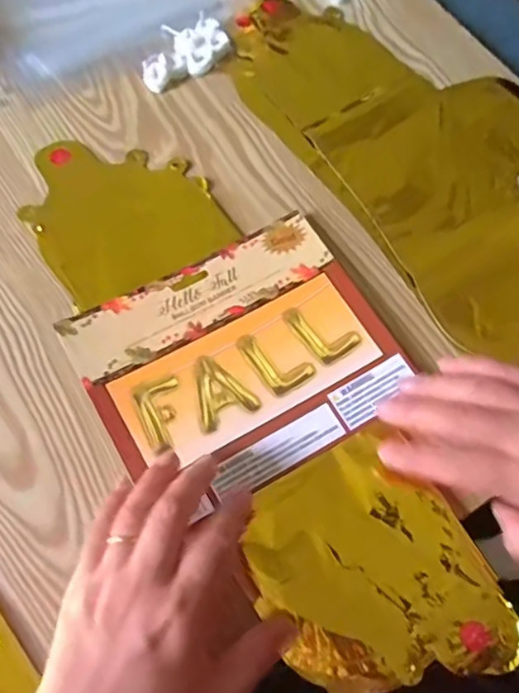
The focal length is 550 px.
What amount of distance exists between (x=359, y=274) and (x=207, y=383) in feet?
0.450

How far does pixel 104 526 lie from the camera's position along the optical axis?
0.281 m

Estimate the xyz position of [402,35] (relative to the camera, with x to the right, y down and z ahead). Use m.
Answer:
(0.128, -0.276, 0.511)

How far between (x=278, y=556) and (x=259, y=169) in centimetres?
29.1

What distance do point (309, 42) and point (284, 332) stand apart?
288 mm

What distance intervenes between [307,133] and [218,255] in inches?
5.56

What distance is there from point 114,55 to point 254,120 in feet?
0.447

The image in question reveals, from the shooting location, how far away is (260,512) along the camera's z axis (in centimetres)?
32.2

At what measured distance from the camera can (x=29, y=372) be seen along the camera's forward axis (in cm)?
36.4

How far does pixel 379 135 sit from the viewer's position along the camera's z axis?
471mm

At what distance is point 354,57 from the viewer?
50.4 centimetres

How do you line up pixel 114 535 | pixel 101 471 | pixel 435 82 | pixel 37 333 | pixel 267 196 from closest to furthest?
1. pixel 114 535
2. pixel 101 471
3. pixel 37 333
4. pixel 267 196
5. pixel 435 82

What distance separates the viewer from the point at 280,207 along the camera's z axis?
0.423 m

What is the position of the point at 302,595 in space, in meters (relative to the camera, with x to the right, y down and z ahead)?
(0.025, 0.142, 0.305)

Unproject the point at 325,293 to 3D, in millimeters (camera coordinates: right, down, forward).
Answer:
(46, -36, 386)

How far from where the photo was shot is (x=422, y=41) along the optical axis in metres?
0.508

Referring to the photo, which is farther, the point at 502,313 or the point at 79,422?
the point at 502,313

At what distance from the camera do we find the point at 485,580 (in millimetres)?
308

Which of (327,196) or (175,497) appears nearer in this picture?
(175,497)

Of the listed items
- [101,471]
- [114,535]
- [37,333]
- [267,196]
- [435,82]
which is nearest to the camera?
[114,535]

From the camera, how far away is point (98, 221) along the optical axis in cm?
41.5

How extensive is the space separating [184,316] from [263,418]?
0.091 meters

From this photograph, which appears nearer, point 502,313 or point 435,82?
point 502,313
